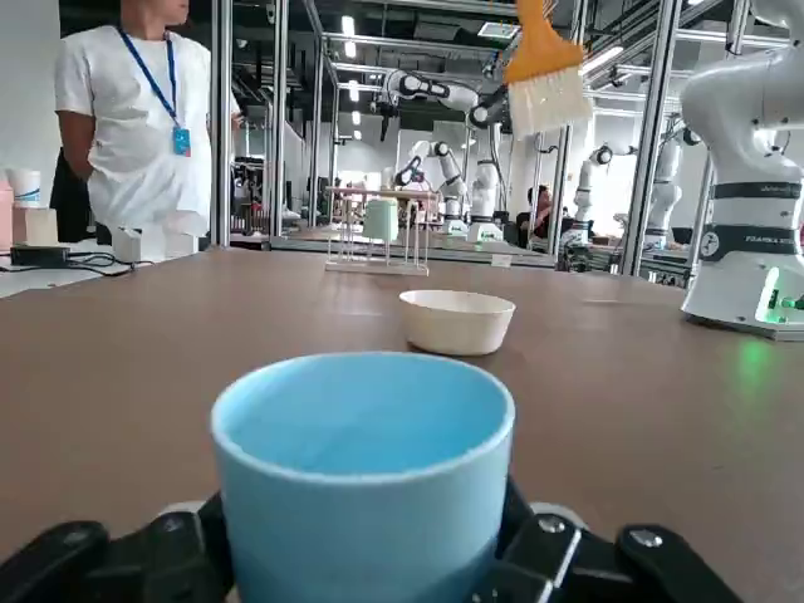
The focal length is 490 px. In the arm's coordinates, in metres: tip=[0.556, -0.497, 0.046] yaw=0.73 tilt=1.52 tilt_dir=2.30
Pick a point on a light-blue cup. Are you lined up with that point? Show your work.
Light-blue cup: at (364, 461)
Where the gripper would land if lowered vertically: (378, 466)
Offset right in the image: about -0.004 m
Offset up in the image: about -0.006 m
Image right, in the arm's axes = (cos(yaw), sin(yaw)) = (cos(0.73), sin(0.73)) = (0.745, 0.667)
Image up, in the arm's axes = (-sin(yaw), cos(yaw)) = (-0.667, 0.745)
Move = offset right * image right + offset up * image up = -0.004 * (0.745, 0.667) + (-0.006) * (-0.667, 0.745) = (0.001, -0.007) m
New position = tip + move = (0.556, -0.497) + (0.001, -0.007) = (0.557, -0.504) m
Distance to move = sqrt(0.001^2 + (-0.007)^2) = 0.007 m
Lined up (within 0.02 m)? 0.007 < 0.02, so yes
